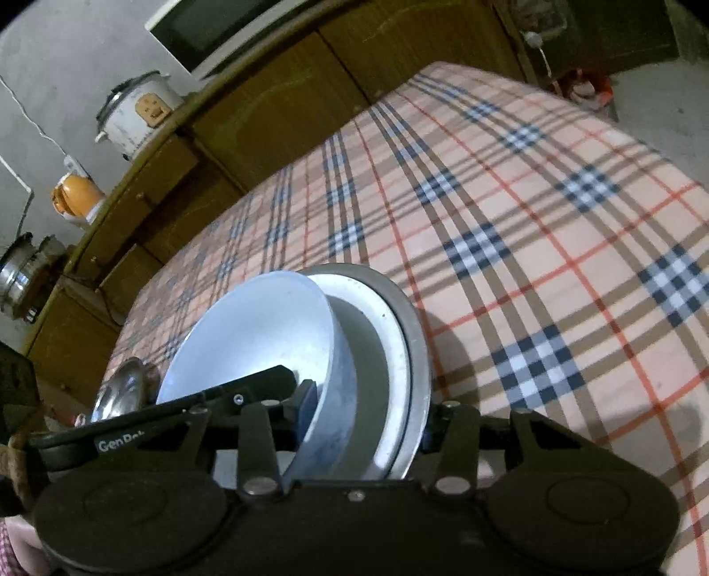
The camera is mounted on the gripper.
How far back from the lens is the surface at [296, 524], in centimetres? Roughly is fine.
The camera is 5 centimetres from the surface at [296, 524].
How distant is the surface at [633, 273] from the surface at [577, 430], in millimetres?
~97 millimetres
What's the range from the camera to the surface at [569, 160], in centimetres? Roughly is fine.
Roughly 21 centimetres from the viewpoint.
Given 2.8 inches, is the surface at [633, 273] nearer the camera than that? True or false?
false
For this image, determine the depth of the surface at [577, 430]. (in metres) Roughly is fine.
Roughly 0.12 metres from the viewpoint.
